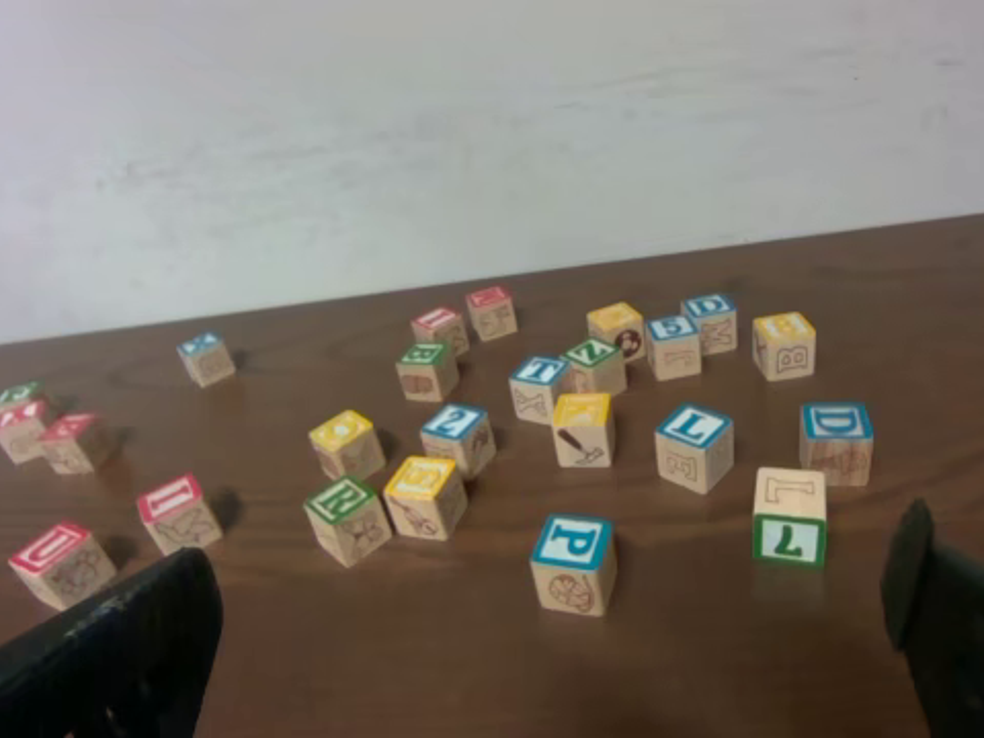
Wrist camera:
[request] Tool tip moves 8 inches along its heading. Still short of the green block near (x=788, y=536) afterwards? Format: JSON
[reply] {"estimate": false}
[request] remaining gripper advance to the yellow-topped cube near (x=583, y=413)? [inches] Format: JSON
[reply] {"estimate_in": 10.0}
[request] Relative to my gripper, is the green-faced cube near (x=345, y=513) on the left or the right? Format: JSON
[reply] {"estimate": "left"}
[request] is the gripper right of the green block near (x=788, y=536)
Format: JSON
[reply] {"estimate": false}
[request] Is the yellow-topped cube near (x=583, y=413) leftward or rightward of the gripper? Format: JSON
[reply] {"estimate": "right"}
